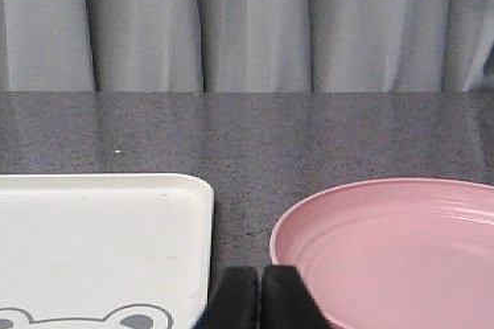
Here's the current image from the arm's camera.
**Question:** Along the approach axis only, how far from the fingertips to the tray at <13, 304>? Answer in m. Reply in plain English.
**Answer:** The tray at <13, 304> is 0.194 metres ahead.

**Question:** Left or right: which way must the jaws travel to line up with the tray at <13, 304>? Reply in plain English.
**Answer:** Left, no doubt.

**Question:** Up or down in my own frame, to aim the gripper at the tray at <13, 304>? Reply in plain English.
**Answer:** Move down.

